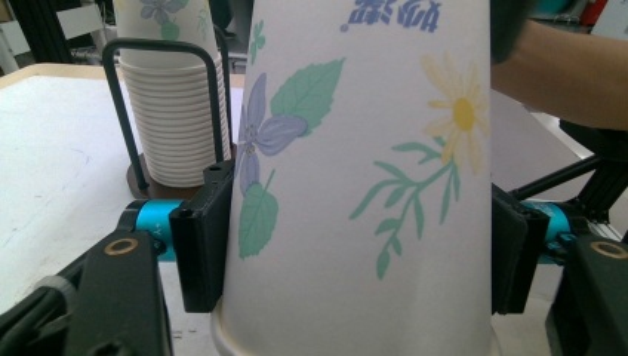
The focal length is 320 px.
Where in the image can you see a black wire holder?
(117, 95)

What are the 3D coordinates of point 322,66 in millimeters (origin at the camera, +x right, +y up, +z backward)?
(2, 22, -62)

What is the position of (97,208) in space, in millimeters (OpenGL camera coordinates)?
(-176, -26, -260)

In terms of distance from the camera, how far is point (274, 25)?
0.068 metres

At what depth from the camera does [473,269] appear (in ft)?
0.218

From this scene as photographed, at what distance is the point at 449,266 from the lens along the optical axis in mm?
63

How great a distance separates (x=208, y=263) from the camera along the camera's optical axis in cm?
7.7

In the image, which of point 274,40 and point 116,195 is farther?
point 116,195

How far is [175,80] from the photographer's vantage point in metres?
0.220

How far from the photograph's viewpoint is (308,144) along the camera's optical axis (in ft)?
0.206

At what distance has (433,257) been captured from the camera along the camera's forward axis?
0.202 ft

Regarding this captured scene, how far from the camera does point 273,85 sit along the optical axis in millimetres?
67

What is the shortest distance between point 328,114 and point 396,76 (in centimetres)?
1.5

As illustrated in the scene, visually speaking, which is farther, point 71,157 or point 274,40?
point 71,157

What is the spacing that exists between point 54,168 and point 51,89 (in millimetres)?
214

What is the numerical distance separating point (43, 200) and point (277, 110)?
0.292 metres

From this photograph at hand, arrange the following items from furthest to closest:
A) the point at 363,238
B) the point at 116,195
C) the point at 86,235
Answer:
the point at 116,195 > the point at 86,235 > the point at 363,238

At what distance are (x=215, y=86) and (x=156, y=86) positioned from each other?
0.131ft
